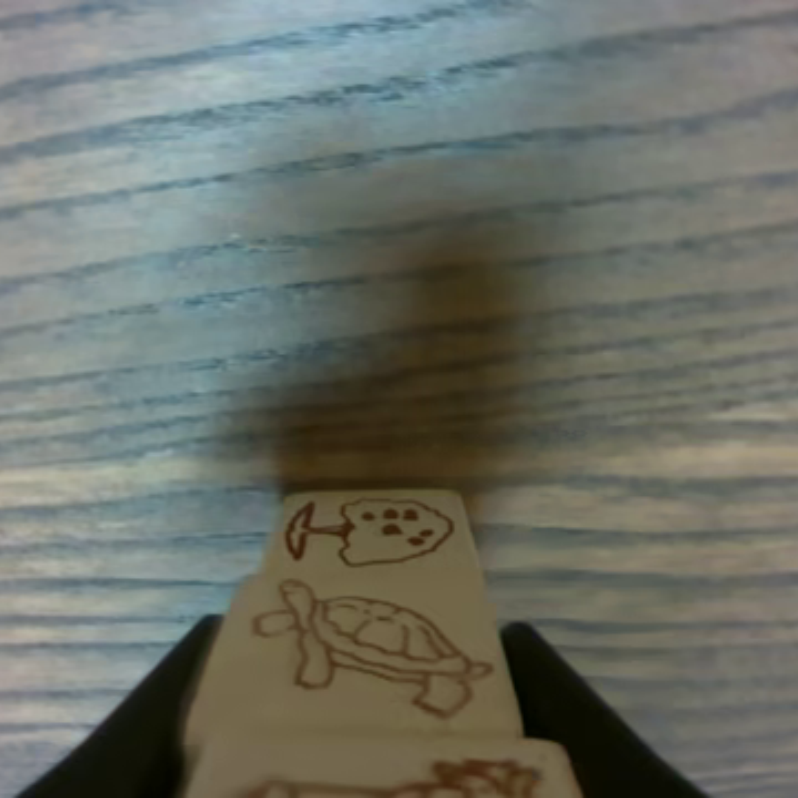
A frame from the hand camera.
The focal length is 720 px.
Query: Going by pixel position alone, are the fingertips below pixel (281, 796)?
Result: No.
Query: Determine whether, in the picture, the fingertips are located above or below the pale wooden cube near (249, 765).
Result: Above.
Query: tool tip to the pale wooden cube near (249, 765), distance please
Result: 3.8 cm.
